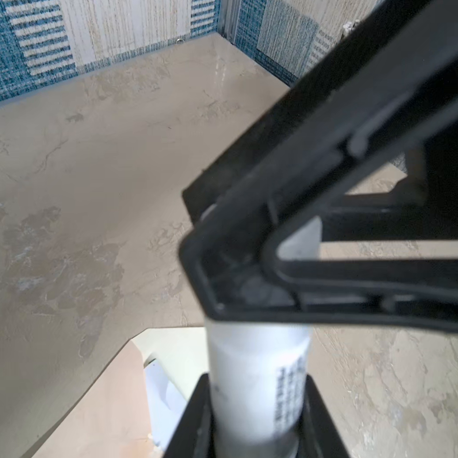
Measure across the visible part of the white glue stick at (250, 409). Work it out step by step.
Actual size: about 2.1 cm
Edge pixels: (212, 407), (300, 412)
Apparent size = sqrt((300 - 212)^2 + (412 - 407)^2) = 88 px
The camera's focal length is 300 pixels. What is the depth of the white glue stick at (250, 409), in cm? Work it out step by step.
Distance from the camera = focal length * actual size / apparent size = 300 * 2.1 / 88 = 7.2 cm
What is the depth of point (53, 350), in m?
0.279
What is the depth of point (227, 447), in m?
0.071
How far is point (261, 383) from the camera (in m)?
0.063
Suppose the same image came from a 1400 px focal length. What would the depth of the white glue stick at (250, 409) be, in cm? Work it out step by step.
Distance from the camera = focal length * actual size / apparent size = 1400 * 2.1 / 88 = 33.4 cm
